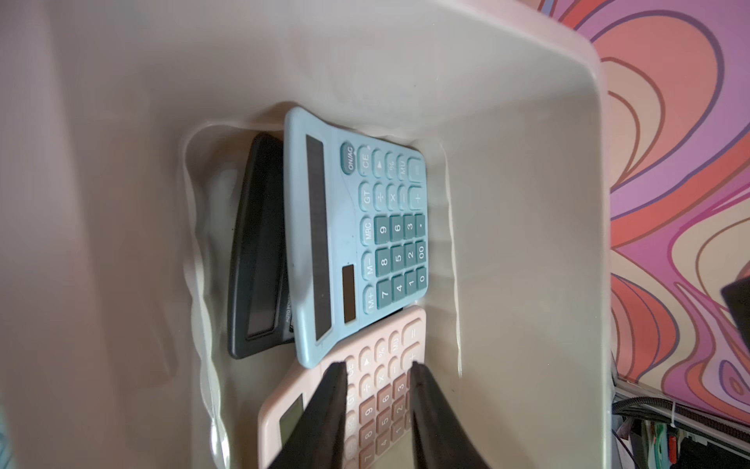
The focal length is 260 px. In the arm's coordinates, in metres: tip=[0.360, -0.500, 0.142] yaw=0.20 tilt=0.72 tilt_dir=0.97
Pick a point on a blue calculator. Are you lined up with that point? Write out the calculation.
Blue calculator: pixel (355, 183)
Where the gripper would land if lowered vertically: (317, 326)
Error right in the image ≈ 0.030 m
Error up in the image ≈ 0.080 m
Image right, in the arm's axes = (cos(yaw), sin(yaw)) = (cos(0.20), sin(0.20)) = (0.980, 0.199)
Image up, in the arm's axes = (-sin(yaw), cos(yaw)) = (-0.199, 0.980)
Move = error right * image right + error up * image up = 0.030 * (0.980, 0.199) + 0.080 * (-0.199, 0.980) = (0.013, 0.084) m
Target = tip + move = (0.360, -0.500) + (0.013, 0.084) = (0.373, -0.416) m
Length of the move = sqrt(0.013^2 + 0.084^2) = 0.085 m
Lined up (within 0.02 m)? 0.085 >= 0.02, so no
